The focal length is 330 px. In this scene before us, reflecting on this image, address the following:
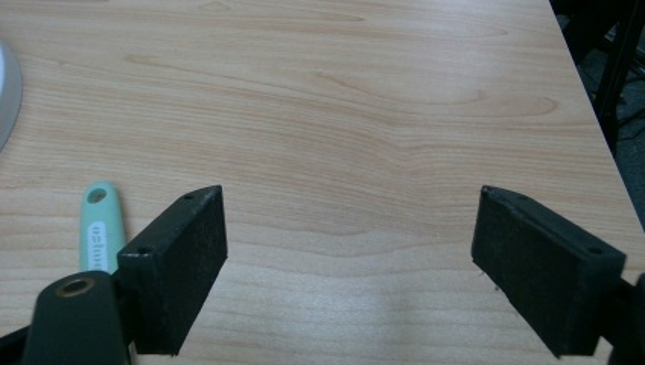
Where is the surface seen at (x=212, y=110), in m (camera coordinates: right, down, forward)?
(-0.060, -0.039, 0.180)

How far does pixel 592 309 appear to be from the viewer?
0.065 m

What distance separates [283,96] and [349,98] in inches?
1.46

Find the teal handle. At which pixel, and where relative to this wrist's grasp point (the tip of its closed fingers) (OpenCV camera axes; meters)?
(101,228), offset (-0.101, 0.013, 0.025)

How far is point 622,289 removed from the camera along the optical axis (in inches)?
2.50

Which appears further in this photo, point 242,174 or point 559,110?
point 559,110

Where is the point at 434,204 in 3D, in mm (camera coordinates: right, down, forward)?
(54, 11, 158)

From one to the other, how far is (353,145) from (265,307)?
8.9cm

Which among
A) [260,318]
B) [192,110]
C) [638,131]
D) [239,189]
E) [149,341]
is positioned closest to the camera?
[149,341]

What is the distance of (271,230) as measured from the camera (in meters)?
0.147

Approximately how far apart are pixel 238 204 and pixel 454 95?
0.452 ft

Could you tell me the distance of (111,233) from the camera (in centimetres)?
13.7

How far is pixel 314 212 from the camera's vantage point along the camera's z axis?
0.153 meters

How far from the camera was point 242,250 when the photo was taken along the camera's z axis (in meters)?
0.143

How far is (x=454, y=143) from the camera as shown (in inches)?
6.94

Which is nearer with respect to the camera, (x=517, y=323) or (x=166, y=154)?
(x=517, y=323)

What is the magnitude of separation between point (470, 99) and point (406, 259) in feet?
0.354

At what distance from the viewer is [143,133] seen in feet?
0.562
